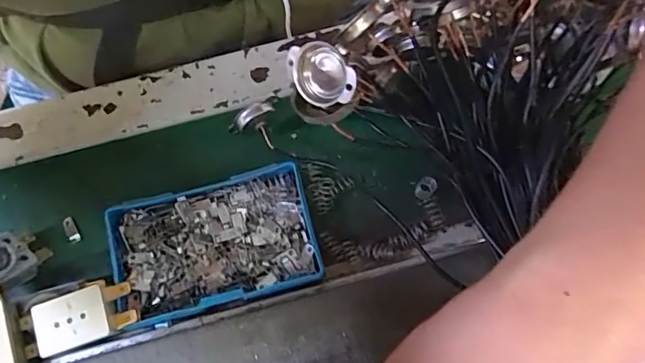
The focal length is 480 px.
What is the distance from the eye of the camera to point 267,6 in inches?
13.38

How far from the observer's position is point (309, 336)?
0.847 feet

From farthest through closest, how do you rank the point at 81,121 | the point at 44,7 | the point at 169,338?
the point at 81,121
the point at 44,7
the point at 169,338

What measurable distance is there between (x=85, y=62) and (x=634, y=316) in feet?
1.151

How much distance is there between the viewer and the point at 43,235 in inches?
11.90

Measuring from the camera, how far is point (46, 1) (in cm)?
28.1

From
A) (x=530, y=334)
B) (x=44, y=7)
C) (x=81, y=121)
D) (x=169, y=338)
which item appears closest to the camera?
(x=530, y=334)

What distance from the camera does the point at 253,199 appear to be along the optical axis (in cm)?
29.3

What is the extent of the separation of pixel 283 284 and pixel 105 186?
13.5 centimetres

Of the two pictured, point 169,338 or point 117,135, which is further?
point 117,135

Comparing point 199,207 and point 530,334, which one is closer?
point 530,334

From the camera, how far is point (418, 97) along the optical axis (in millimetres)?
302

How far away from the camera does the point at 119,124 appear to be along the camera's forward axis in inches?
12.42

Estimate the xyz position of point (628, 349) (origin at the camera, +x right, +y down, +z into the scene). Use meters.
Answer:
(0.092, 0.051, 0.146)

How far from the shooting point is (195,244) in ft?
0.947

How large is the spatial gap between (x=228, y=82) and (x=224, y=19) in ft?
0.163

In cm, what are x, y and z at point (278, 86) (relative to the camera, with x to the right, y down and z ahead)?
(-2.9, -6.3, 32.2)

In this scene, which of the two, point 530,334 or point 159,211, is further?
point 159,211

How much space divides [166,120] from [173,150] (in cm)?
2.0

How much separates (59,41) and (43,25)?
0.55 inches

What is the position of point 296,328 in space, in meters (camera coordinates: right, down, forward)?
(-0.014, 0.078, 0.259)

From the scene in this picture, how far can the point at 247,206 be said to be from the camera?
294mm

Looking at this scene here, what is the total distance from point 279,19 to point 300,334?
21.6 cm
